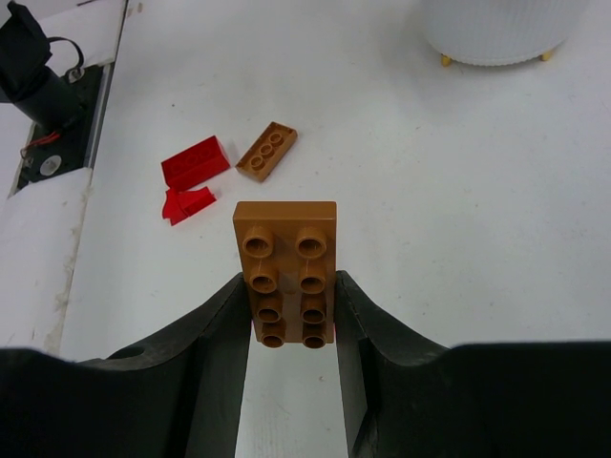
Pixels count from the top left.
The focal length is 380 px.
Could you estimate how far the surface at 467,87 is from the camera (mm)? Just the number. 360
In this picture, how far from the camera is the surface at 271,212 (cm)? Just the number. 11.7
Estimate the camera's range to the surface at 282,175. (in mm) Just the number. 366
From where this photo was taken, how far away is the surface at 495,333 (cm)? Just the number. 25.5
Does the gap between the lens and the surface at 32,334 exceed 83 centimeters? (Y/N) N
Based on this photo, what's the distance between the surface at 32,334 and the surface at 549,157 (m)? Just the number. 0.484
